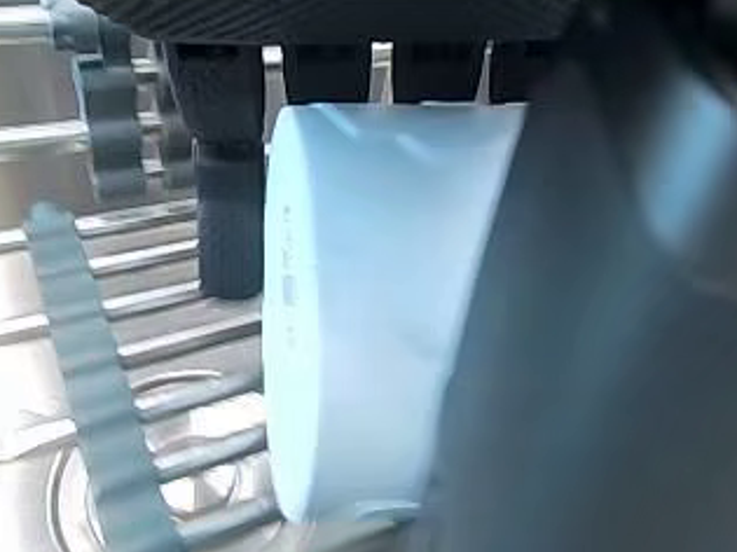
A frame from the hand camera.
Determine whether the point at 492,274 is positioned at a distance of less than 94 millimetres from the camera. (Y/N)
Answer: Y
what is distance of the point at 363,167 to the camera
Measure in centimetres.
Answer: 8 centimetres
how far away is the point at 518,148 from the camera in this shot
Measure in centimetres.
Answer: 7 centimetres
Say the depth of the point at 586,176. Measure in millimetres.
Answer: 55 millimetres
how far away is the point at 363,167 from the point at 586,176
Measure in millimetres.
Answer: 34 millimetres
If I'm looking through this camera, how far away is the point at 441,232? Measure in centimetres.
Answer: 8 centimetres
